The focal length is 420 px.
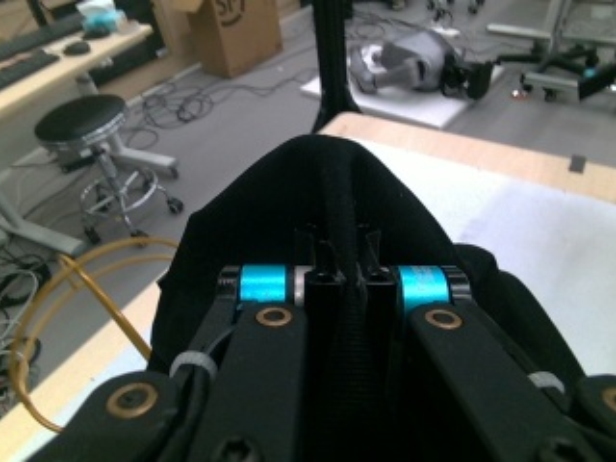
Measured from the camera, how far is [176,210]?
5.713 ft

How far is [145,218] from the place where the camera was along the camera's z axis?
68.14 inches

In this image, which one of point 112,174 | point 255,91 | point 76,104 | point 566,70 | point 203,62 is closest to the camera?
point 76,104

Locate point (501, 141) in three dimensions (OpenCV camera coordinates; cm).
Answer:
(83.1, -38.5, 182.5)

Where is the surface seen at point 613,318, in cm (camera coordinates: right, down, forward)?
(34.7, 10.0, 48.5)

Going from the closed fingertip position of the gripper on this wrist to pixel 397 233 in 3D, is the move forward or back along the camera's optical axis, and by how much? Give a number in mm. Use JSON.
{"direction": "forward", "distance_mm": 19}

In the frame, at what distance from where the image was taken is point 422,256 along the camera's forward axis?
0.129 metres

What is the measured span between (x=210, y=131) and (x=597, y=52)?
6.749ft

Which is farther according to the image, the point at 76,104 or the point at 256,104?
the point at 256,104

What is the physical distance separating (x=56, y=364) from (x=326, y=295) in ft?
4.836

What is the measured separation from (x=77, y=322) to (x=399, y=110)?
5.465 feet

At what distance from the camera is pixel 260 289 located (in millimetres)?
88

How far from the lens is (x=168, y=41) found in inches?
106.41

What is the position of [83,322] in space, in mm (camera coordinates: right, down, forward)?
(-755, 308, 1372)

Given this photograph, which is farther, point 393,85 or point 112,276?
point 393,85

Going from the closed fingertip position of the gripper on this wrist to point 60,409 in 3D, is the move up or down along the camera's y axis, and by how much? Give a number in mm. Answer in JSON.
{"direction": "down", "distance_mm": 200}

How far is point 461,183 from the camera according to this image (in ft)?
2.247

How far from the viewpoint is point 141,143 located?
2.219m

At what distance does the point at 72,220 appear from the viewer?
1779 mm

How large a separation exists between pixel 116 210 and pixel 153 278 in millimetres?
439

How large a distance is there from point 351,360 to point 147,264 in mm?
1591

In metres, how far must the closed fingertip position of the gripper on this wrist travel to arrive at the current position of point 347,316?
0.030

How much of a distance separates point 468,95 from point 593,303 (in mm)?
1756

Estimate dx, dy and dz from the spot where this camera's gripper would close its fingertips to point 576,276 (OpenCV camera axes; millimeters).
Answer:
(329, 49, 417)

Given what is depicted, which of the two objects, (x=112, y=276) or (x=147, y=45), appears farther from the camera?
(x=147, y=45)

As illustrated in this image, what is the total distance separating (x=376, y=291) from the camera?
8.5 centimetres

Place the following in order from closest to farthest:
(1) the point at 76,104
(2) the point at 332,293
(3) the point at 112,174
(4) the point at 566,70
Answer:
(2) the point at 332,293
(1) the point at 76,104
(3) the point at 112,174
(4) the point at 566,70
